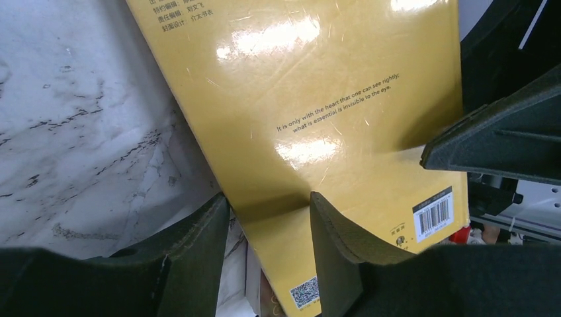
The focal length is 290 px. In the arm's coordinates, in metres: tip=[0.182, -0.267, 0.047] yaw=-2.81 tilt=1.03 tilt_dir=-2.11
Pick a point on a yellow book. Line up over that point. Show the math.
Yellow book: at (314, 82)
Spot straight below the gripper: (269, 198)
Offset right in the image ≈ 0.013 m
Offset up in the image ≈ 0.058 m
Image right, in the arm's axes = (cos(yaw), sin(yaw)) = (cos(-2.81), sin(-2.81)) = (-0.946, -0.326)
Image up, in the arm's axes = (-sin(yaw), cos(yaw)) = (0.326, -0.946)
Move = offset right × image right + offset up × image up = 0.013 × (-0.946, -0.326) + 0.058 × (0.326, -0.946) = (0.007, -0.059) m
Target = tip + move = (0.182, -0.267) + (0.007, -0.059) = (0.189, -0.326) m
Length of the move = √(0.007² + (-0.059)²) = 0.059 m
Lined up before the move (within 0.02 m)? 0.059 ≥ 0.02, so no
